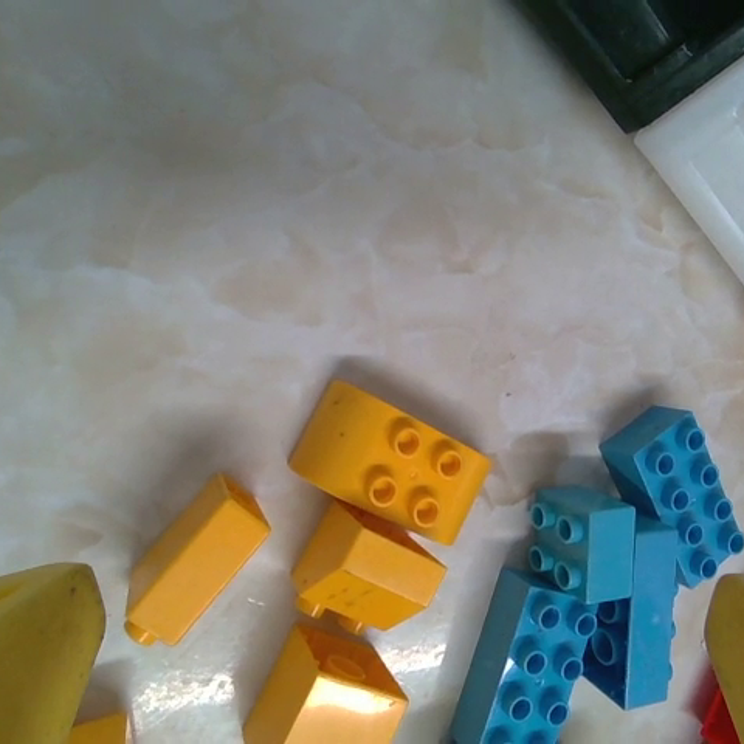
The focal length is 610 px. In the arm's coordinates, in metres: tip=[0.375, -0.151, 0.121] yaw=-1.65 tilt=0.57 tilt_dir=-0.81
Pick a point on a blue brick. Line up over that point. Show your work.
Blue brick: pixel (526, 667)
Where the gripper would land: (270, 473)
Error right in the image ≈ 0.083 m
Error up in the image ≈ -0.069 m
Image right, in the arm's axes = (cos(yaw), sin(yaw)) = (cos(-1.65), sin(-1.65)) = (-0.079, -0.997)
Image up, in the arm's axes = (-sin(yaw), cos(yaw)) = (0.997, -0.079)
Move = error right × image right + error up × image up = 0.083 × (-0.079, -0.997) + (-0.069) × (0.997, -0.079) = (-0.075, -0.077) m
Target = tip + move = (0.375, -0.151) + (-0.075, -0.077) = (0.300, -0.228) m
Distance to move = √((-0.075)² + (-0.077)²) = 0.107 m
Lined up already (within 0.02 m)? 0.107 ≥ 0.02, so no
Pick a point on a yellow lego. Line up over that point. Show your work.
Yellow lego: pixel (377, 458)
Where the gripper would land: (270, 473)
Error right in the image ≈ 0.029 m
Error up in the image ≈ 0.006 m
Image right, in the arm's axes = (cos(yaw), sin(yaw)) = (cos(-1.65), sin(-1.65)) = (-0.079, -0.997)
Image up, in the arm's axes = (-sin(yaw), cos(yaw)) = (0.997, -0.079)
Move = error right × image right + error up × image up = 0.029 × (-0.079, -0.997) + 0.006 × (0.997, -0.079) = (0.004, -0.029) m
Target = tip + move = (0.375, -0.151) + (0.004, -0.029) = (0.379, -0.180) m
Distance to move = √(0.004² + (-0.029)²) = 0.029 m
Lined up already (within 0.02 m)? 0.029 ≥ 0.02, so no
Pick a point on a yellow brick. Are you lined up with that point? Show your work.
Yellow brick: pixel (329, 690)
Where the gripper would land: (270, 473)
Error right in the image ≈ 0.011 m
Error up in the image ≈ -0.057 m
Image right, in the arm's axes = (cos(yaw), sin(yaw)) = (cos(-1.65), sin(-1.65)) = (-0.079, -0.997)
Image up, in the arm's axes = (-sin(yaw), cos(yaw)) = (0.997, -0.079)
Move = error right × image right + error up × image up = 0.011 × (-0.079, -0.997) + (-0.057) × (0.997, -0.079) = (-0.058, -0.006) m
Target = tip + move = (0.375, -0.151) + (-0.058, -0.006) = (0.317, -0.157) m
Distance to move = √((-0.058)² + (-0.006)²) = 0.058 m
Lined up (within 0.02 m)? 0.058 ≥ 0.02, so no
